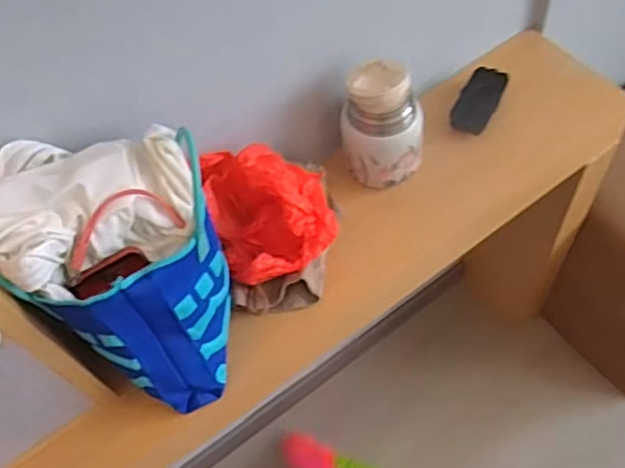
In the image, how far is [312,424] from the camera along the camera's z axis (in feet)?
4.425

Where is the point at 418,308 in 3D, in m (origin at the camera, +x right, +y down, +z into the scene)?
(0.239, 0.167, 1.383)

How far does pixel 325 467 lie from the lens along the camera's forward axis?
1.194 m

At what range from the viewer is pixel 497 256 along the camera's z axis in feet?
4.383

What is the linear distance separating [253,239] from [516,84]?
1.376 feet

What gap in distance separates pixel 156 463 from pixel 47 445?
11.4 cm

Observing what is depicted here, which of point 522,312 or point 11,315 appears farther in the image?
point 522,312

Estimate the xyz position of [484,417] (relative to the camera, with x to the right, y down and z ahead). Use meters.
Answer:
(0.378, 0.401, 1.342)

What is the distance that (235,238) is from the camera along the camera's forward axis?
0.709m

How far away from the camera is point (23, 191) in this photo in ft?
1.712

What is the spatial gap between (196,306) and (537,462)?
1.006 meters

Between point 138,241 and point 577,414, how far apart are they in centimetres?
110.1

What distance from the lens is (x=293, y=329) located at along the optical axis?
0.725m

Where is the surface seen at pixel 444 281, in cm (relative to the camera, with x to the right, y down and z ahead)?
(29.4, 10.5, 137.0)

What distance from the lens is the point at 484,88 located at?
834 mm

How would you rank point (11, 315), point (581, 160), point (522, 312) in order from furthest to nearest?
point (522, 312)
point (581, 160)
point (11, 315)

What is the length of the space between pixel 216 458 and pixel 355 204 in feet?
2.549

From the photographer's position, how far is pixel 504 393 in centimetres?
133.9

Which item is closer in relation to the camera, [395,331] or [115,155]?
[115,155]

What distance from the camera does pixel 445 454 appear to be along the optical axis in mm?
1345

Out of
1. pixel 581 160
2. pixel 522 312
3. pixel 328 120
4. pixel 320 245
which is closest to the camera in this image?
pixel 320 245

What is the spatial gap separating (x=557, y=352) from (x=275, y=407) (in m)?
0.626

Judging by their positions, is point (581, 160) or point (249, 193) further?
point (581, 160)
